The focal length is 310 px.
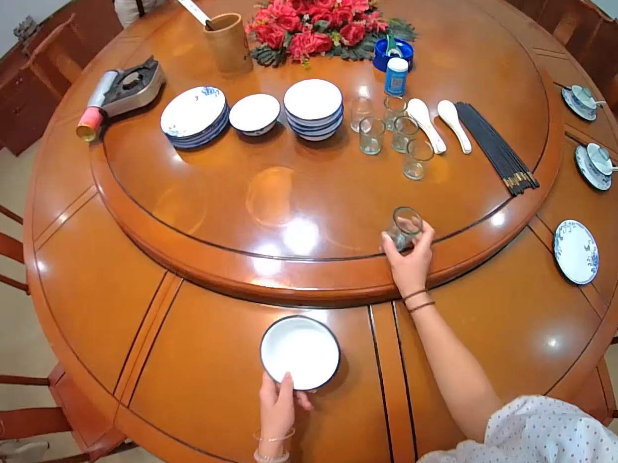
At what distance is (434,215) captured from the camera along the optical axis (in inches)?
21.47

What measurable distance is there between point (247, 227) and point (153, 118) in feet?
1.474

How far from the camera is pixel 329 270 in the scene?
0.507 metres

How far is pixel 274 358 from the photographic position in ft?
1.356

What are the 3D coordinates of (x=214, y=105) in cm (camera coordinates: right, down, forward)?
(-21.8, -28.6, 63.6)

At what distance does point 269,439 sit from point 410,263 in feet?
1.085

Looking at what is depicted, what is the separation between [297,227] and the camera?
21.71 inches

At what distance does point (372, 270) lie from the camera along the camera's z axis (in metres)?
0.496

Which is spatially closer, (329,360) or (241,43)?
(329,360)

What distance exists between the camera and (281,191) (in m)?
0.588

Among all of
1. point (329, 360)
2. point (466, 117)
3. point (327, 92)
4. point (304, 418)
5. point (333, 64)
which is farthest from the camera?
point (333, 64)

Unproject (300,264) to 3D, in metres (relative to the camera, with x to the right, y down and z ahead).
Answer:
(-0.015, 0.055, 0.517)

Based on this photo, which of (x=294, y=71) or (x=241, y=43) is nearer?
(x=241, y=43)

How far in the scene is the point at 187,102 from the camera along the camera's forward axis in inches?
25.43

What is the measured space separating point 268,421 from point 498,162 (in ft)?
2.143

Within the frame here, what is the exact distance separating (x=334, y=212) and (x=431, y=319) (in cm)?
26.1

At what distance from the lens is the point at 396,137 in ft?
1.947

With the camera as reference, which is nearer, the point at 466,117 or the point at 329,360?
the point at 329,360

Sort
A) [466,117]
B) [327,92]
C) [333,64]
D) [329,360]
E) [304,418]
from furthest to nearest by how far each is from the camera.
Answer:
[333,64] → [466,117] → [327,92] → [304,418] → [329,360]

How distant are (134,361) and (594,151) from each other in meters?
1.285

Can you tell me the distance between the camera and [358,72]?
0.733 metres

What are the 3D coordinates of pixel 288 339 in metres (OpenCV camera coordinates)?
(-0.029, 0.151, 0.409)

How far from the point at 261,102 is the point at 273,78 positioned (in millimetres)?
195
